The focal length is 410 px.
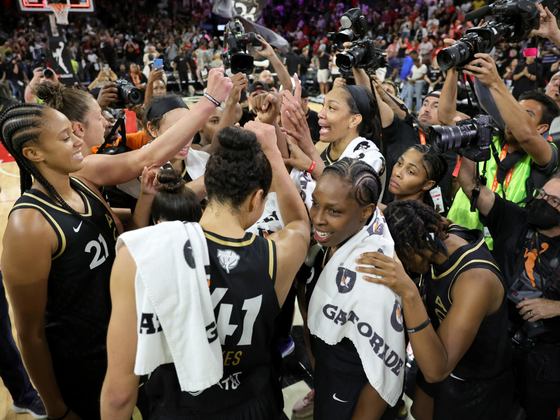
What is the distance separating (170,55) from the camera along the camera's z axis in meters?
17.0

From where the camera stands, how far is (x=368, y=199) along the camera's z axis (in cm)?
166

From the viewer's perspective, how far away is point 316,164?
7.40 ft

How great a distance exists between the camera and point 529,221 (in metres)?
2.18

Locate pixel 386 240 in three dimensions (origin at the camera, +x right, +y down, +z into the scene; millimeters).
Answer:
(428, 122, 1651)

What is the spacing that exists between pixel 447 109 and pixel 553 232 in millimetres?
1204

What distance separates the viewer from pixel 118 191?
2702 mm

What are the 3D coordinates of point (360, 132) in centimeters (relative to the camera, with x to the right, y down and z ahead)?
(52, -50, 267)

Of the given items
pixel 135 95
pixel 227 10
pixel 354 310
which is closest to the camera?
pixel 354 310

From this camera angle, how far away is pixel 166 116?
2631mm

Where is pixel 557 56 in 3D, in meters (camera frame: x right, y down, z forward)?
(5.45, -3.01, 8.07)

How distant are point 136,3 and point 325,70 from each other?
49.1 feet

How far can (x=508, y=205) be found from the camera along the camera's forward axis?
235 centimetres

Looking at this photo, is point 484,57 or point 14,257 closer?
point 14,257

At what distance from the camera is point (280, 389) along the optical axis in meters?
1.86

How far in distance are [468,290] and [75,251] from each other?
164 centimetres

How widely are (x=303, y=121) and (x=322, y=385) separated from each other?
1333 millimetres

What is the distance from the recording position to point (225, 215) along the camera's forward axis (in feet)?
4.50

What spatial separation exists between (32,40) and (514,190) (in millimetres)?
20329

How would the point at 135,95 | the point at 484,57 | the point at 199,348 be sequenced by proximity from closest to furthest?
1. the point at 199,348
2. the point at 484,57
3. the point at 135,95

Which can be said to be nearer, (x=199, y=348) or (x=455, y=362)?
(x=199, y=348)

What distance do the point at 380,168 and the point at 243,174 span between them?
1.21 m

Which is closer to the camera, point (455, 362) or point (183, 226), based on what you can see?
point (183, 226)
